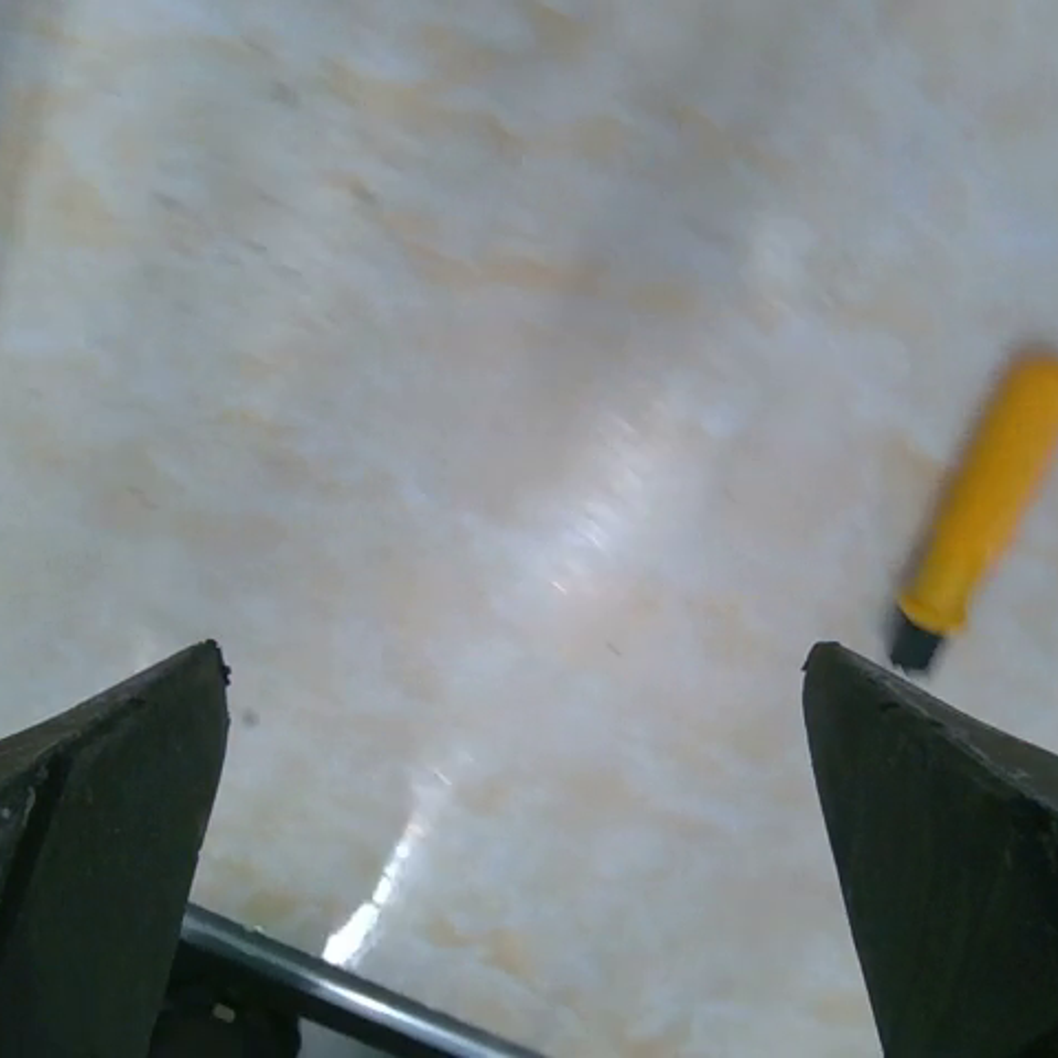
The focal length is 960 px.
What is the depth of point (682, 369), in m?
0.25
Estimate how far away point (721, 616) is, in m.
0.28
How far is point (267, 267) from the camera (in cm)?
24.4
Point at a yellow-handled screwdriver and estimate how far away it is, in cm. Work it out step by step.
Location: (1030, 408)
Edges: (943, 493), (1015, 528)
Size in the image = √((1015 − 943)² + (528 − 493)²) = 80 px
Physical size ≈ 2.0 cm
Distance = focal length × physical size / size in the image = 960 × 2.0 / 80 = 24.0 cm
